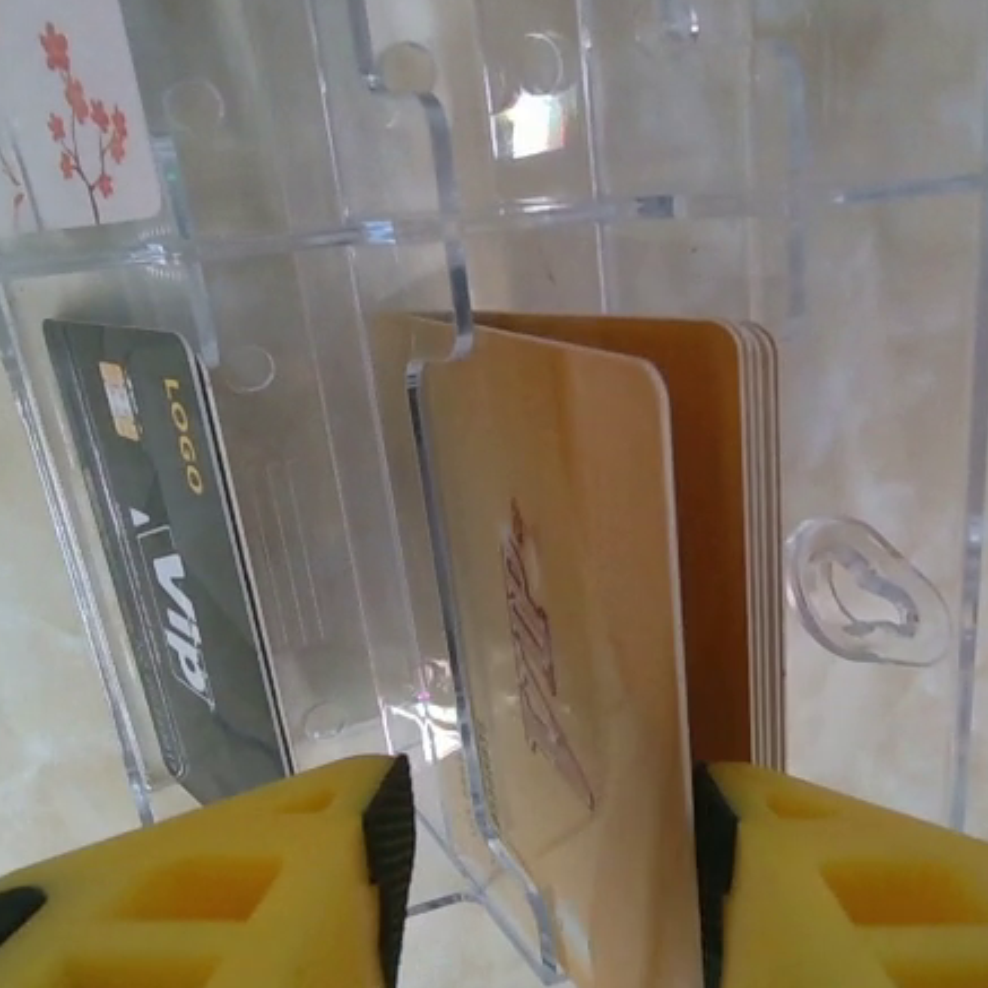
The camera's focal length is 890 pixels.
(1) From the camera's view, does putting your hand on the right side of the orange-gold card at <584, 674> and pushing move the orange-gold card at <584, 674> toward the black card at <177, 584>?
Solution: yes
(2) Does a leftward nudge carry the black card at <177, 584> toward the centre or away from the centre of the image?
Solution: away from the centre
